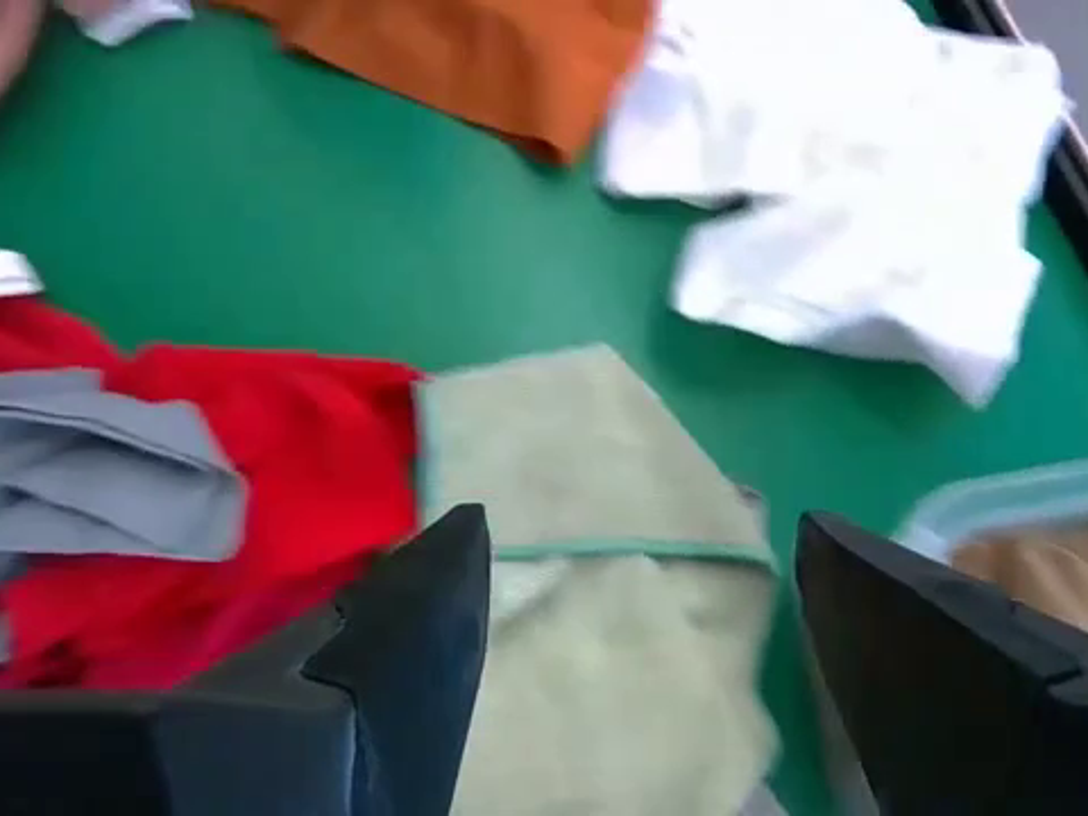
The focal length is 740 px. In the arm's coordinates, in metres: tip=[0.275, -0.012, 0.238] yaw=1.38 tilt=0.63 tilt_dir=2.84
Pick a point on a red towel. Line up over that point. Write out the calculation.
Red towel: pixel (121, 622)
Where the gripper would land: (566, 583)
Error right in the picture ~ -0.154 m
Error up in the picture ~ -0.015 m
Picture right, in the arm's axes = (cos(yaw), sin(yaw)) = (cos(1.38), sin(1.38)) = (0.190, 0.982)
Picture up, in the arm's axes = (-sin(yaw), cos(yaw)) = (-0.982, 0.190)
Move = error right * picture right + error up * picture up = -0.154 * (0.190, 0.982) + (-0.015) * (-0.982, 0.190) = (-0.015, -0.154) m
Target = tip + move = (0.275, -0.012) + (-0.015, -0.154) = (0.260, -0.166) m
Distance to move = sqrt((-0.015)**2 + (-0.154)**2) = 0.155 m
Lined up before the move (within 0.02 m)? 0.155 >= 0.02, so no
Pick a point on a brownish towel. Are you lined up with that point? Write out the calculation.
Brownish towel: pixel (517, 64)
Where the gripper would land: (566, 583)
Error right in the picture ~ -0.025 m
Error up in the picture ~ 0.257 m
Picture right, in the arm's axes = (cos(yaw), sin(yaw)) = (cos(1.38), sin(1.38)) = (0.190, 0.982)
Picture up, in the arm's axes = (-sin(yaw), cos(yaw)) = (-0.982, 0.190)
Move = error right * picture right + error up * picture up = -0.025 * (0.190, 0.982) + 0.257 * (-0.982, 0.190) = (-0.257, 0.024) m
Target = tip + move = (0.275, -0.012) + (-0.257, 0.024) = (0.018, 0.012) m
Distance to move = sqrt((-0.257)**2 + 0.024**2) = 0.258 m
Lined up (within 0.02 m)? 0.258 >= 0.02, so no
